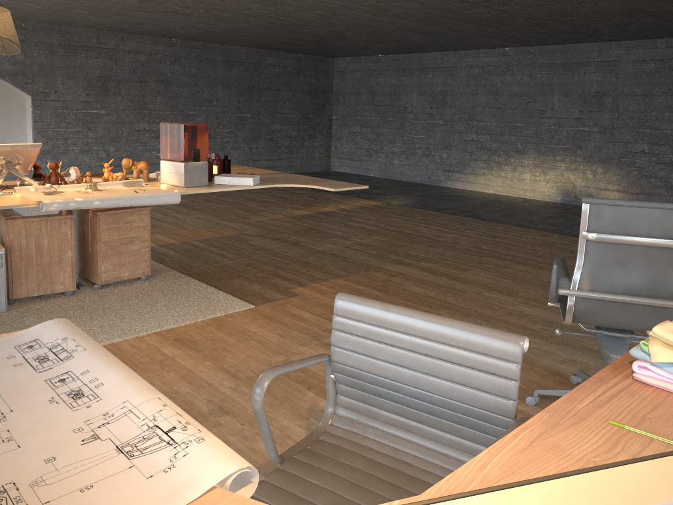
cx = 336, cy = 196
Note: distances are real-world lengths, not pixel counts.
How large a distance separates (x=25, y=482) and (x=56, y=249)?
3.26 m

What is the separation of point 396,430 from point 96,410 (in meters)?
0.72

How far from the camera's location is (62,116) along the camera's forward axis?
9438 mm

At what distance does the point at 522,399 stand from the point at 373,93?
33.9 feet

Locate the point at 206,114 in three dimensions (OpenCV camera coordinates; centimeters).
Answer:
(-252, -159, 1126)

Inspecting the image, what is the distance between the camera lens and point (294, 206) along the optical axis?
26.3 ft

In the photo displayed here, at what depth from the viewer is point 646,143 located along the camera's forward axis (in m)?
8.70

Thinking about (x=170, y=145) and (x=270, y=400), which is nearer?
(x=270, y=400)

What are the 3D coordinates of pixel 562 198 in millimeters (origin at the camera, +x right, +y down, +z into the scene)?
(3777, 47, 9705)

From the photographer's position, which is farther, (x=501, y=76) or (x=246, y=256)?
(x=501, y=76)

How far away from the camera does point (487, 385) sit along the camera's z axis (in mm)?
1260

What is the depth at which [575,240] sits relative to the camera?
6.35 m

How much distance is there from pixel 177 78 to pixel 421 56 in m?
4.75

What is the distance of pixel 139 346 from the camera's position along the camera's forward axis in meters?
3.20

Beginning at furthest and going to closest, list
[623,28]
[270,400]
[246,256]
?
1. [623,28]
2. [246,256]
3. [270,400]

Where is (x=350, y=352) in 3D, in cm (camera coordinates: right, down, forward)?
(4, 39, 146)

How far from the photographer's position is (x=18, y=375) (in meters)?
1.24

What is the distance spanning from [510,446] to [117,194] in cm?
326

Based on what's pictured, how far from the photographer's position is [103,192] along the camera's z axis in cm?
382

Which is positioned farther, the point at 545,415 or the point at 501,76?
the point at 501,76

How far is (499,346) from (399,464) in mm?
393

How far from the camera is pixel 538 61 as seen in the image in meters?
9.82

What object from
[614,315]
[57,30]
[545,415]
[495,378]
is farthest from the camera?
[57,30]
